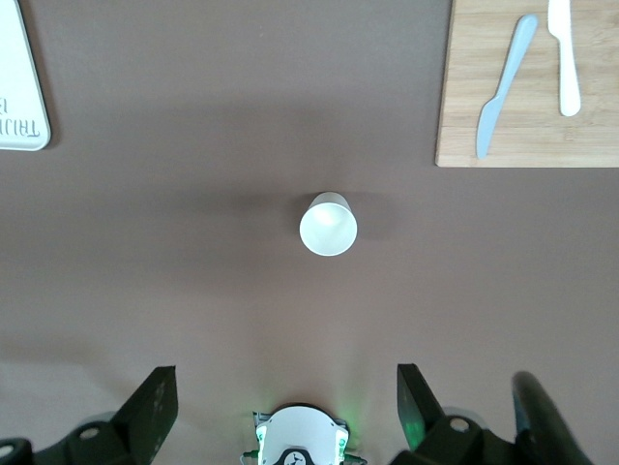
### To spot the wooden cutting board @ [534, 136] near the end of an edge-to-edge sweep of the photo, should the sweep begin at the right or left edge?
left

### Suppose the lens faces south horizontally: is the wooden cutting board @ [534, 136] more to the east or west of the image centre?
west

